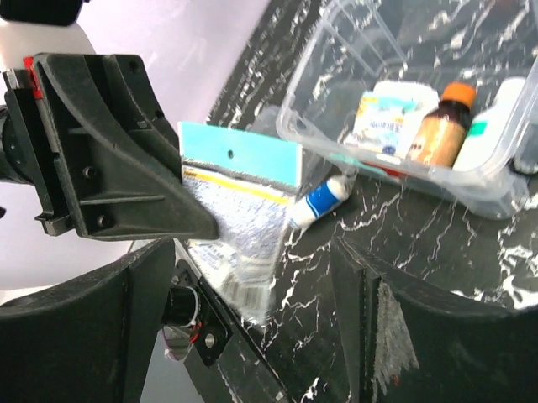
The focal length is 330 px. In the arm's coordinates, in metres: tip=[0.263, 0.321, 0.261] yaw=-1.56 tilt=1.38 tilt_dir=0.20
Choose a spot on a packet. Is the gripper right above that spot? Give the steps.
Packet: pixel (239, 210)
Spot straight below the gripper: (272, 248)
Offset right in the image: about -0.011 m
Offset up in the image: about 0.019 m
Image right, in the arm's axes = (cos(yaw), sin(yaw)) = (cos(-1.56), sin(-1.56)) = (0.011, -1.000)
Image up, in the arm's axes = (-sin(yaw), cos(yaw)) = (1.000, 0.011)
Move = offset right * image right + offset up * image up = -0.011 * (0.011, -1.000) + 0.019 * (1.000, 0.011) = (0.019, 0.011) m
Goal = tip + move = (0.263, 0.321) + (0.019, 0.011) = (0.282, 0.332) m
Length of the move = sqrt(0.019^2 + 0.011^2) = 0.022 m
Lined up (within 0.02 m)? 0.022 >= 0.02, so no
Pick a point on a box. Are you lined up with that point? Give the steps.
Box: pixel (324, 50)
Spot straight below the gripper: (272, 248)
Offset right in the image: about -0.026 m (measured in the arm's xy plane; from this camera angle, the point appears right of the landing spot)
Offset up in the image: about 0.252 m
Image right, in the arm's axes = (cos(yaw), sin(yaw)) = (cos(-1.56), sin(-1.56)) = (0.011, -1.000)
Image up, in the arm's axes = (-sin(yaw), cos(yaw)) = (1.000, 0.011)
Move = offset right * image right + offset up * image up = -0.026 * (0.011, -1.000) + 0.252 * (1.000, 0.011) = (0.252, 0.029) m
Goal = tip + move = (0.263, 0.321) + (0.252, 0.029) = (0.515, 0.350) m
Length of the move = sqrt(0.252^2 + 0.029^2) = 0.254 m
Lined up (within 0.02 m)? 0.254 >= 0.02, so no
